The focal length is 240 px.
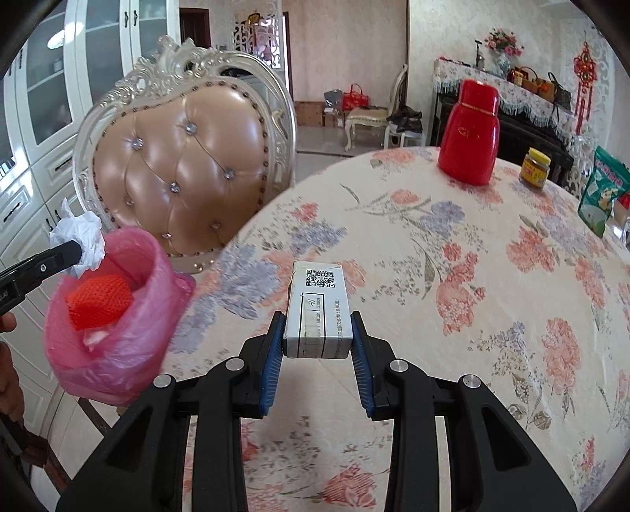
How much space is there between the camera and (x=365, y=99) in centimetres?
298.4

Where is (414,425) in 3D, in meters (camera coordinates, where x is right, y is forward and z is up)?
(0.026, 0.049, -0.044)

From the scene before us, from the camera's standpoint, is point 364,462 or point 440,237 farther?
point 440,237

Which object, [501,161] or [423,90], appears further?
[423,90]

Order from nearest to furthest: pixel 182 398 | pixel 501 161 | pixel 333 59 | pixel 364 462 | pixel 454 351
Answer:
pixel 182 398 → pixel 364 462 → pixel 454 351 → pixel 501 161 → pixel 333 59

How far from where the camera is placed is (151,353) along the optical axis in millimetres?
186

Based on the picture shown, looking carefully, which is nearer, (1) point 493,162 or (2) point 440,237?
(2) point 440,237

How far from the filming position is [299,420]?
0.529ft

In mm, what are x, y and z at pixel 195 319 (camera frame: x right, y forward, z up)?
(-128, 228, -62)

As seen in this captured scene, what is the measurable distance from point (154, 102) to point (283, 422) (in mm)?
592

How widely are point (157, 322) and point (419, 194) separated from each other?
434 mm

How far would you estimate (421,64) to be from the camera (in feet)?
5.33

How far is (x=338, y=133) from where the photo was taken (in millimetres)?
3171

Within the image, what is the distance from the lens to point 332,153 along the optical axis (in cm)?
263.5

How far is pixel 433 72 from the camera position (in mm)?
1573

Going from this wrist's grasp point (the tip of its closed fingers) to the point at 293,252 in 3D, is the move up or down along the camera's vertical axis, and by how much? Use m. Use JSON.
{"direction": "up", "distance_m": 0.046}

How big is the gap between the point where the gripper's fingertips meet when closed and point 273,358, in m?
0.05

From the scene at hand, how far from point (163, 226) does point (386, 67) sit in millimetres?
3749

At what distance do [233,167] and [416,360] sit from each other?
45.4 cm

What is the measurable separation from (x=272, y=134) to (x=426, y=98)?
2.26 m

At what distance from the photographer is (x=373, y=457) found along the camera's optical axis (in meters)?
0.14

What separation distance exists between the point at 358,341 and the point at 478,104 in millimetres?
530

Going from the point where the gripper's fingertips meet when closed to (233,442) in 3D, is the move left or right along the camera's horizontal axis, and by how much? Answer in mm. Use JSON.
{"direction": "left", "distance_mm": 23}

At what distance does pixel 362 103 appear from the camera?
118.49 inches

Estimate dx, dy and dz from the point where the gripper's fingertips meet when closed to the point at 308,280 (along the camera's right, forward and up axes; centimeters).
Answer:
(-0.5, 0.6, 2.5)

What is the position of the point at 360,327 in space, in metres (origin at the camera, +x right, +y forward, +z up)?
(0.019, 0.104, -0.030)

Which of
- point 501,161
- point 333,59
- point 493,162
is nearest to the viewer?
point 493,162
